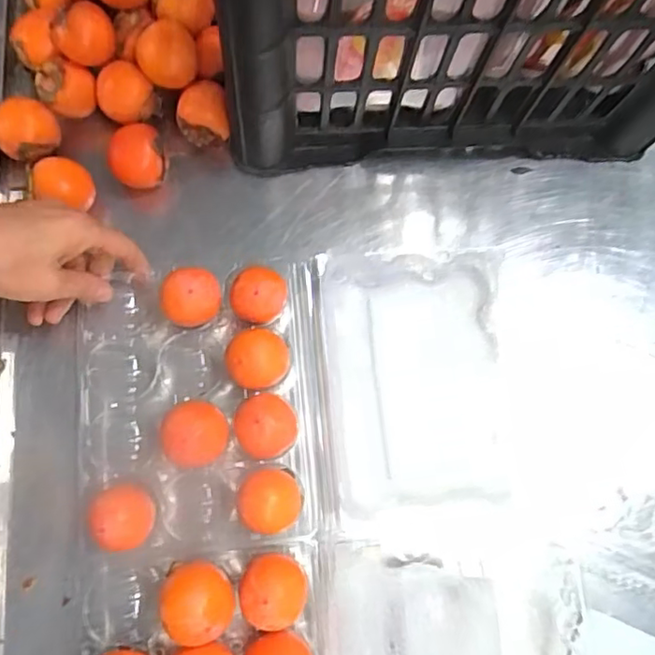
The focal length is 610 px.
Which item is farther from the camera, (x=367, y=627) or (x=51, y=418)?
(x=51, y=418)

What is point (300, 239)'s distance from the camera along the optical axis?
1.545 ft

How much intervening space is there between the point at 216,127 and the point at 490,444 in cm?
31.0

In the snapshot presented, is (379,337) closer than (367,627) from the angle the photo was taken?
No

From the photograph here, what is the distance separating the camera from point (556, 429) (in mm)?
457

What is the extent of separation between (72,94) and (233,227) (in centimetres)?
15.3

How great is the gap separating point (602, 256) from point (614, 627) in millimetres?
271

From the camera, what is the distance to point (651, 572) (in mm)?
431

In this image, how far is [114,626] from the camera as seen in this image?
39.6cm

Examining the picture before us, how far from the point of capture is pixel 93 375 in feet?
1.380

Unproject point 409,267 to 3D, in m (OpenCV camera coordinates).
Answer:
(0.061, -0.045, 0.460)

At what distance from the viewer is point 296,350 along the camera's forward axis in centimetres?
45.5

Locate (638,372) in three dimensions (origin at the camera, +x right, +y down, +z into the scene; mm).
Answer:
(236, 34, 465)

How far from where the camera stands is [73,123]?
1.624 ft

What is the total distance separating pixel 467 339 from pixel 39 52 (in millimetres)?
386

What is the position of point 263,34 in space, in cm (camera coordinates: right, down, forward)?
(-3.5, -16.2, 33.8)

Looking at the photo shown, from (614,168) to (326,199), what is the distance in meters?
0.236

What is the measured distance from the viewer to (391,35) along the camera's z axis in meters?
0.357

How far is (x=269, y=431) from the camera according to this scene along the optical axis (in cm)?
39.4

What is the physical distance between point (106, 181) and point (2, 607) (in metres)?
0.328
